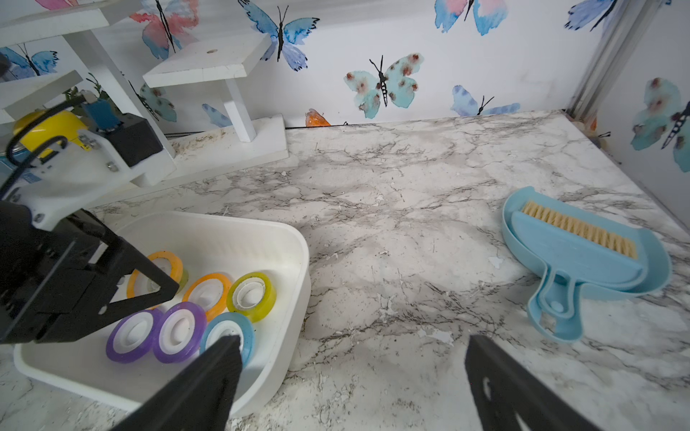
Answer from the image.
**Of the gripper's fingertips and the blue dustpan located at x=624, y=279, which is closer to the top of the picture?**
The blue dustpan located at x=624, y=279.

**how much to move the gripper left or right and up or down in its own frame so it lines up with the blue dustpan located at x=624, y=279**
Right 10.2 inches / down 2.5 inches.

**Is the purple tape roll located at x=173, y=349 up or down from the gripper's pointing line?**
Down.

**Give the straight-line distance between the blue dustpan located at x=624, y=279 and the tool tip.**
~11.5 inches.

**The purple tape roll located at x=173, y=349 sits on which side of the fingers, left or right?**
Left.

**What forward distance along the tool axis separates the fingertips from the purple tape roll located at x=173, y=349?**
~3.8 inches.

